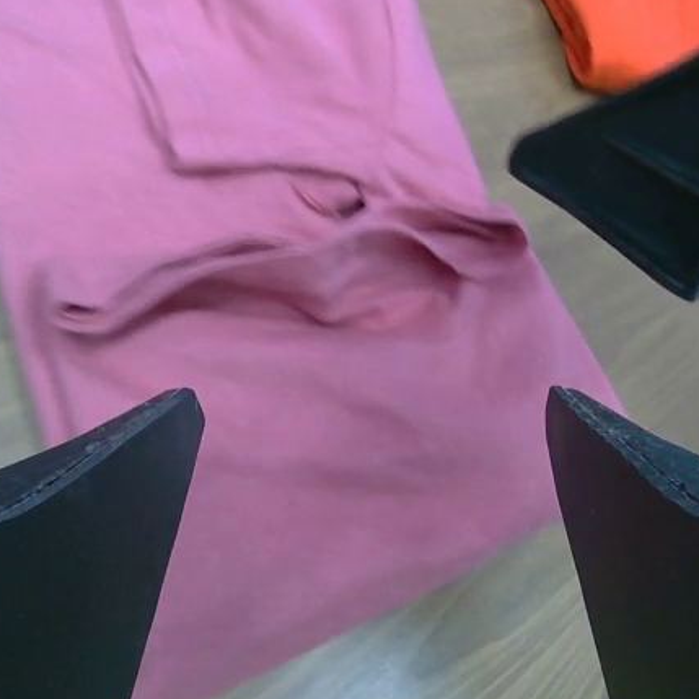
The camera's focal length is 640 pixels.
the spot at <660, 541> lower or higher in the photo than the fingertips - lower
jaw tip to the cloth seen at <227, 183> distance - 18.3 centimeters
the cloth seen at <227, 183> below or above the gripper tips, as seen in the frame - above
